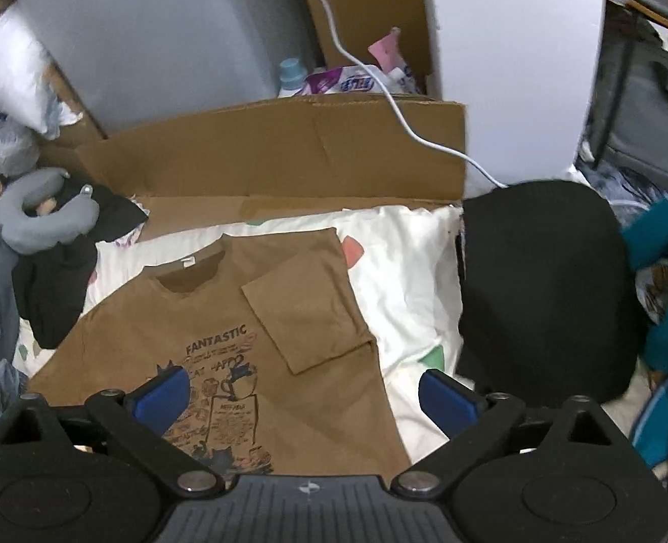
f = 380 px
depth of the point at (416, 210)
63.5 centimeters.
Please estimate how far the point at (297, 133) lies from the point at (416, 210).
24.2 centimeters.
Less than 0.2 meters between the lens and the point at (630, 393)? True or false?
False.
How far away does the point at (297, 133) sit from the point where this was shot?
62.4 centimeters.
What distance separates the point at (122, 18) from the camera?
49.8 centimeters.
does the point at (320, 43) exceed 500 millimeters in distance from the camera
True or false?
True.
